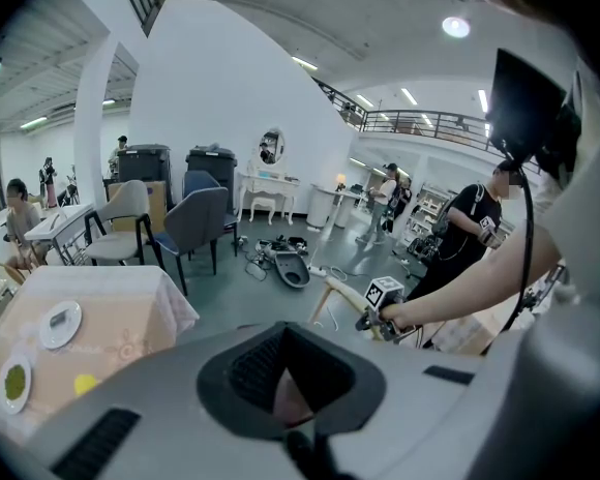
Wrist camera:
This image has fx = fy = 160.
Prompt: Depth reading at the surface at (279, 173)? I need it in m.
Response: Approximately 2.58 m

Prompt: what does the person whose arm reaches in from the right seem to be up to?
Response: working with a hand-held gripper device

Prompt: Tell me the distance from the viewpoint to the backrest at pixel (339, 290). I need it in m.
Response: Approximately 0.54 m

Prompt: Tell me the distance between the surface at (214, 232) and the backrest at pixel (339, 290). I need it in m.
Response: Approximately 0.88 m

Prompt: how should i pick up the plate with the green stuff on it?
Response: hold it by the rim and keep it level so the green bits don't spill.

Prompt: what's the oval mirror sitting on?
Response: the oval mirror is on top of the white dressing table by the wall.

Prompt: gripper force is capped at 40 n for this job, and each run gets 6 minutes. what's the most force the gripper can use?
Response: 40 n

